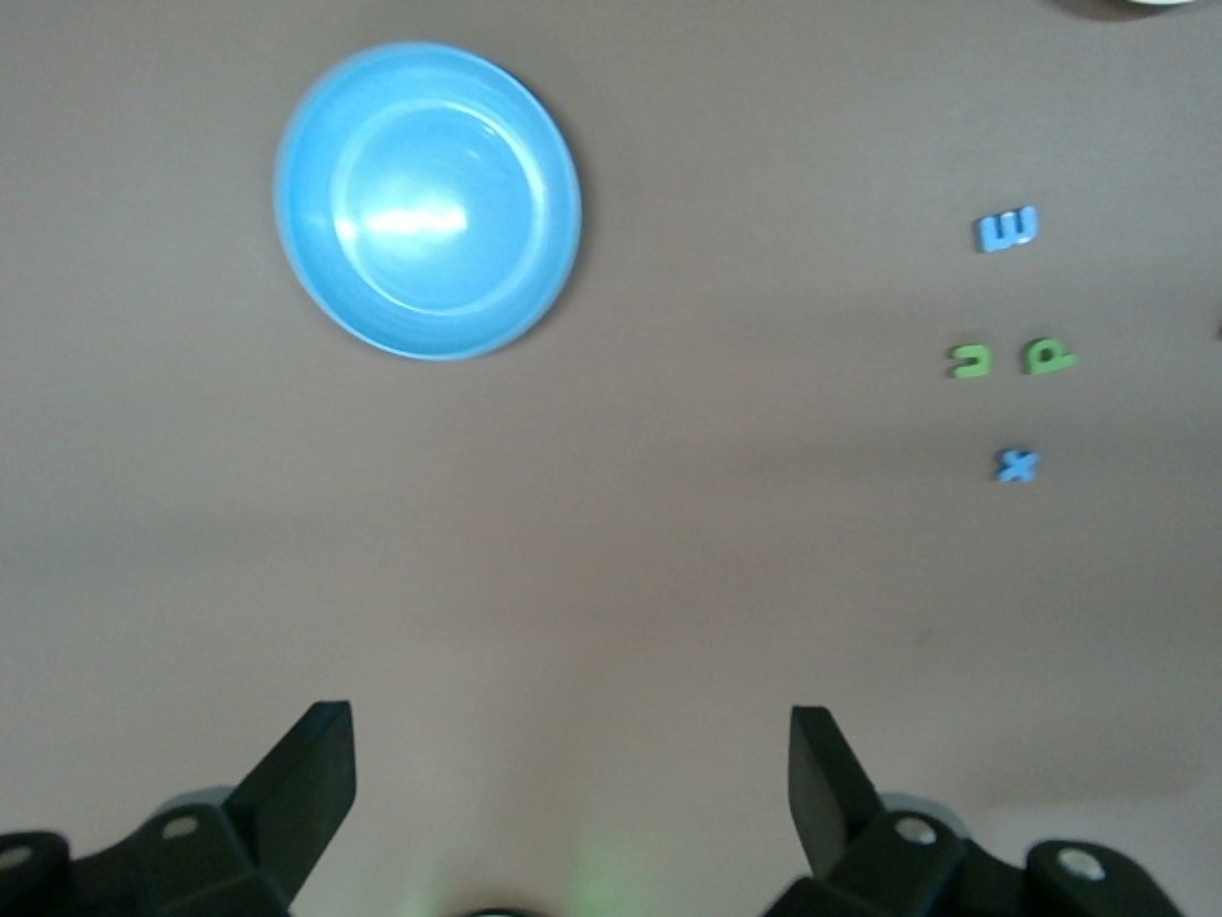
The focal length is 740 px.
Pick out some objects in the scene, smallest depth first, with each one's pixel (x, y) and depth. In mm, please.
blue plate: [426, 199], 508 mm
blue letter: [995, 234], 516 mm
green letter: [1041, 356], 543 mm
green letter: [974, 360], 543 mm

